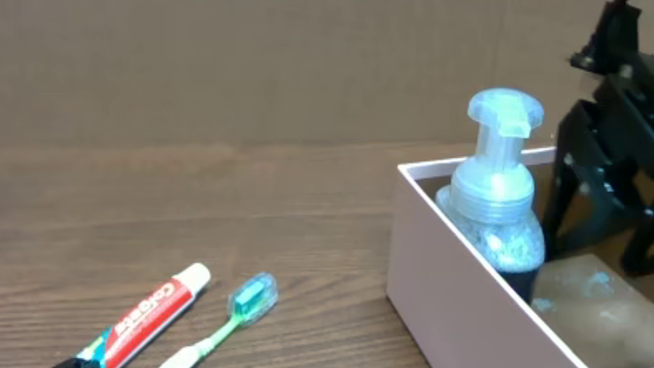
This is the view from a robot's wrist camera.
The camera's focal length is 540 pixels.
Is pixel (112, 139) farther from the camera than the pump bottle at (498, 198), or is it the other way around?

That's pixel (112, 139).

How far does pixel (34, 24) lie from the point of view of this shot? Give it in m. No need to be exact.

Depth: 0.55 meters.

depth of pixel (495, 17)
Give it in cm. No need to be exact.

The camera is 57 centimeters from pixel (495, 17).

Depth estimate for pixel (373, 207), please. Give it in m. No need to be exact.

0.50 meters, roughly.

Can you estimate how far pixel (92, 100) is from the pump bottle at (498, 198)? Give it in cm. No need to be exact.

Best guess: 47 centimeters.

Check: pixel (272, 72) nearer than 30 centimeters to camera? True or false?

false

